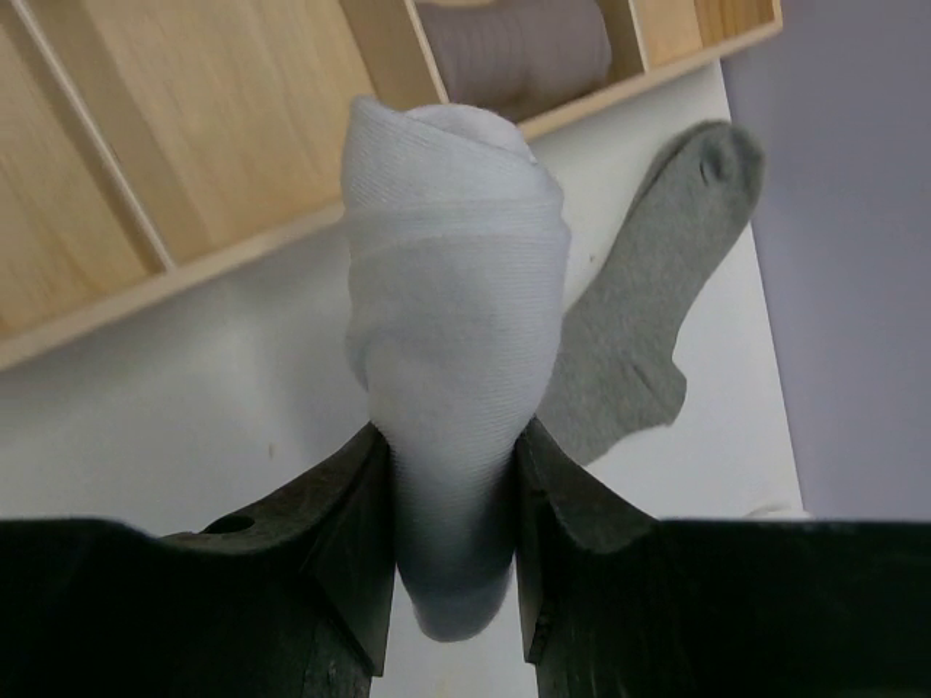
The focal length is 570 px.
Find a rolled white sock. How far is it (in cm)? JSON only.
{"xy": [453, 278], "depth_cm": 10.3}
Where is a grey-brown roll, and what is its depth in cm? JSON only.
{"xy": [509, 50], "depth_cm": 22.0}
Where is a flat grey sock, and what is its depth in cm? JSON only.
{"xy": [640, 322], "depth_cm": 33.5}
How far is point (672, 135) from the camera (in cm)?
34.1
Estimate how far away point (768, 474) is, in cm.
43.9
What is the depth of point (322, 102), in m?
0.228
